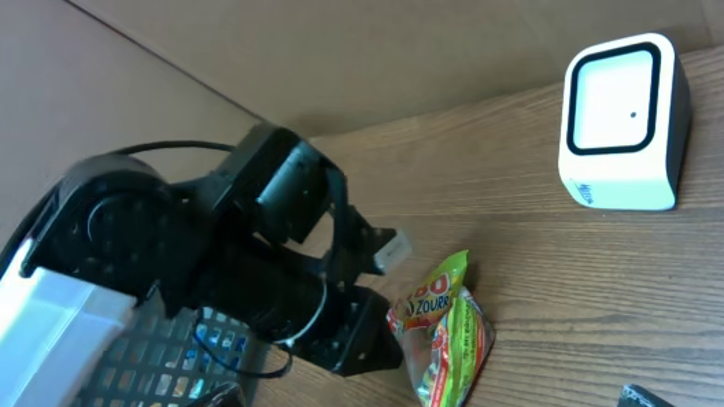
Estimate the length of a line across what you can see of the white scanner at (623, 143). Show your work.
Physical size ~ 13.7 cm
Edges: (619, 208), (632, 37)
Size in pixels = sqrt((632 - 619)**2 + (208 - 37)**2) = 171 px
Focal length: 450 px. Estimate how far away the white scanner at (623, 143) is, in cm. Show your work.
Depth = focal length * physical size / size in pixels = 450 * 13.7 / 171 = 36.1 cm
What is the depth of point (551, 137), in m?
0.483
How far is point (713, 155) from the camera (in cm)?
36.3
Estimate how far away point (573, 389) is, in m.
0.371
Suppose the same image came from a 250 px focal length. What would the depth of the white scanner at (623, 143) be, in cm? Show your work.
Depth = focal length * physical size / size in pixels = 250 * 13.7 / 171 = 20.0 cm
